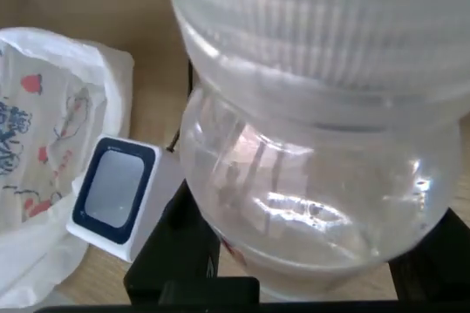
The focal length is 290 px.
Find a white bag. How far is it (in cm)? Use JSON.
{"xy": [62, 78], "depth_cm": 42.5}
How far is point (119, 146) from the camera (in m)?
0.28
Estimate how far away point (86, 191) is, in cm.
27.8
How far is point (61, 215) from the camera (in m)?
0.29
